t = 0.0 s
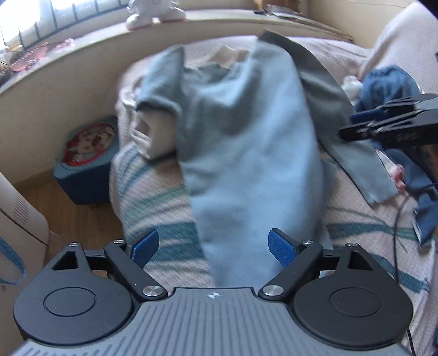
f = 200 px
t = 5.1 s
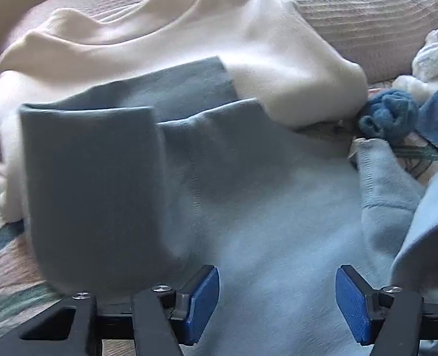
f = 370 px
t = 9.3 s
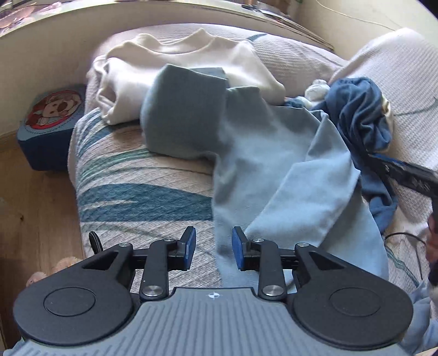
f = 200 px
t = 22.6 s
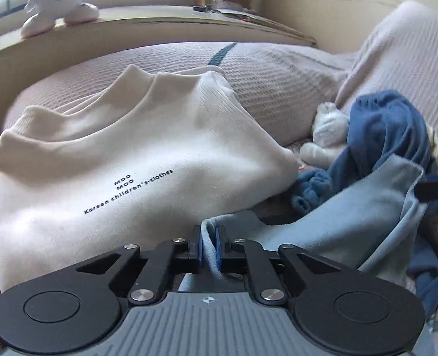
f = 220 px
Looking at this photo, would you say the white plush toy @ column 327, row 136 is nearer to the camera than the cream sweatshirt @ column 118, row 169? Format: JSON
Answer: {"answer": false}
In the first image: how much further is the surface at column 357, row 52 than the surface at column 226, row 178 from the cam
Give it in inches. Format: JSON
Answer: {"answer_in": 8.2}
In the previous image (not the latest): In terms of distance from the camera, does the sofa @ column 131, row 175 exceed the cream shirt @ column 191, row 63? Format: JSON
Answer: {"answer": false}
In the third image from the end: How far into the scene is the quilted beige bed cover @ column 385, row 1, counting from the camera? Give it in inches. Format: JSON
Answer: {"answer_in": 15.9}
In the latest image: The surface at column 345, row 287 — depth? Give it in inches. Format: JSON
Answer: {"answer_in": 2.4}
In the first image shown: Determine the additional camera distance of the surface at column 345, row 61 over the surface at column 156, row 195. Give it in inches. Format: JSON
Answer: {"answer_in": 6.4}
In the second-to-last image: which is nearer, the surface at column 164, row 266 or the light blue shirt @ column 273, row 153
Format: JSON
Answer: {"answer": "surface at column 164, row 266"}
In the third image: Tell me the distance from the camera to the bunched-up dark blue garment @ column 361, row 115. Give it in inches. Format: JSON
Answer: {"answer_in": 11.8}
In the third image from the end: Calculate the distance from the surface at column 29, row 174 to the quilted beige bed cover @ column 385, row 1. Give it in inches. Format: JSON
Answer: {"answer_in": 17.7}
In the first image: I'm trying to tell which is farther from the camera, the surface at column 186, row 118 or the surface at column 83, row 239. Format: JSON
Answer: {"answer": "surface at column 83, row 239"}
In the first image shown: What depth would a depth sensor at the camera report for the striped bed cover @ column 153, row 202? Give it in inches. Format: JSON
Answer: {"answer_in": 9.3}
